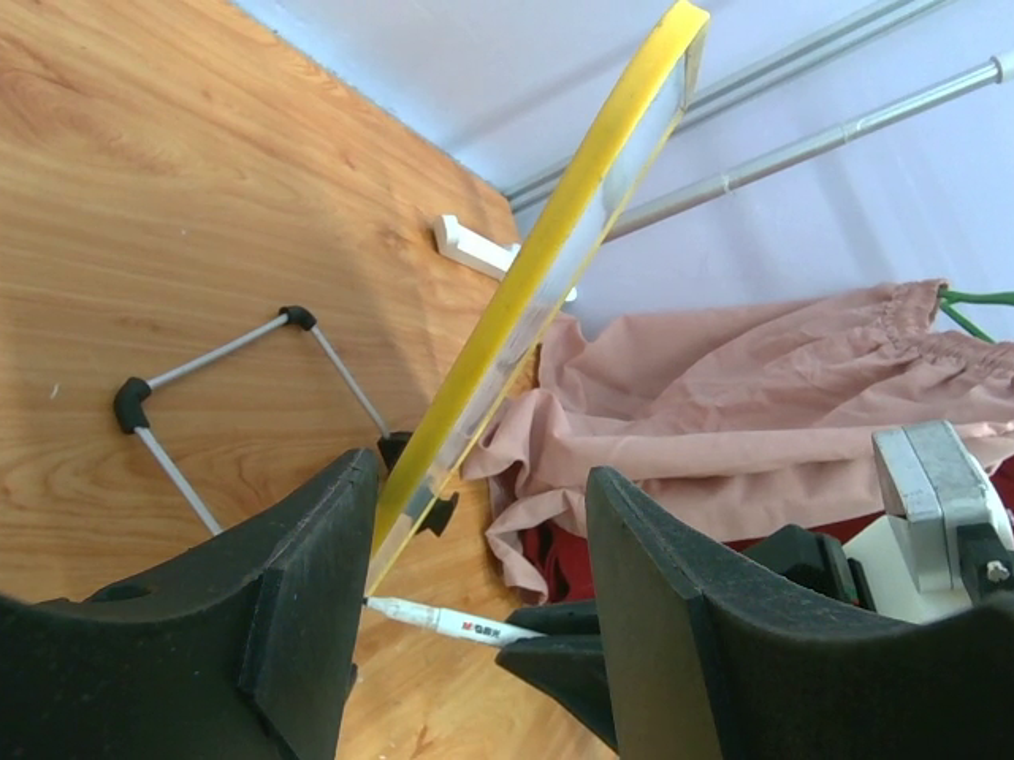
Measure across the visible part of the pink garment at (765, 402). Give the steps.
Real size ≈ 42.3 cm
Edges: (465, 476), (1010, 343)
Apparent size = √((1010 - 465)² + (476 - 343)²) = 561 px
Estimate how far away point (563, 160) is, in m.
0.912
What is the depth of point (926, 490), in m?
0.199
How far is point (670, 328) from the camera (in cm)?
83.7
